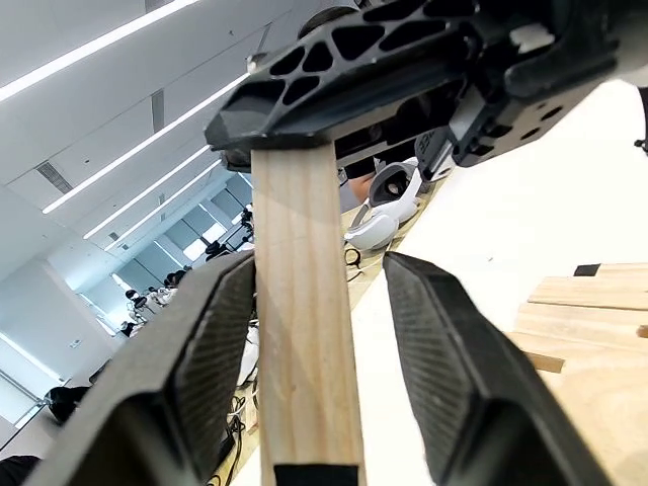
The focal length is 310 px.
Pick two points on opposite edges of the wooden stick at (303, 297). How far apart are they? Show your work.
Actual size: about 8.7 cm
Edge pixels: (296, 151), (312, 464)
Size in pixels = sqrt((312 - 296)^2 + (464 - 151)^2) = 313 px
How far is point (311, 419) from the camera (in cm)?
7.7
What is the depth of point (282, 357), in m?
0.082
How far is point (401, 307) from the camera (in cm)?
8.8
